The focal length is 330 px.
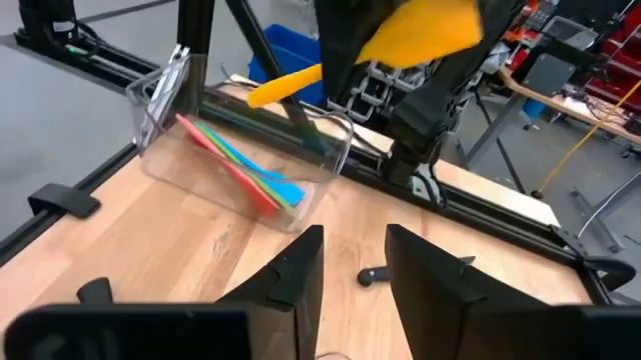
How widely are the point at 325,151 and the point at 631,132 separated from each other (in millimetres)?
2244

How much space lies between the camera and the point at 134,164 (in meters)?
0.415

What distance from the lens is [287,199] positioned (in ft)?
1.437

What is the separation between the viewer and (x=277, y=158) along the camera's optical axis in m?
0.517

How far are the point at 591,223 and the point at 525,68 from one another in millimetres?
1564

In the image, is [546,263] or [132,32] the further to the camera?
[132,32]

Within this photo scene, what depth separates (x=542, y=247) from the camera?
54.9 centimetres

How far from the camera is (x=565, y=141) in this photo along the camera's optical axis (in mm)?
3820

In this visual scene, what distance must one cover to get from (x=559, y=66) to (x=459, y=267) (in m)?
2.209

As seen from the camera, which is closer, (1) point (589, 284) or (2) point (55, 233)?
(2) point (55, 233)

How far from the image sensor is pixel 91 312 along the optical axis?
3.4 cm

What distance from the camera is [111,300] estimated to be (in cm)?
27.9

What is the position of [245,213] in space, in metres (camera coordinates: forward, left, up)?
(0.414, 0.098, -0.042)

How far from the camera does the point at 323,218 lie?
0.455 meters

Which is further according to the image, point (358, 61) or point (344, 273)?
point (344, 273)

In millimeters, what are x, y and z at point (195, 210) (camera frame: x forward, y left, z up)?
(394, 155, -36)

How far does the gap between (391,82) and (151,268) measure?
195.8 cm

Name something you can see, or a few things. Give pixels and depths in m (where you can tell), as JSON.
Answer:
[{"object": "yellow spatula", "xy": [421, 29], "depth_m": 0.203}, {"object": "clear tray", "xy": [159, 95]}, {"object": "handle", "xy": [285, 88]}]
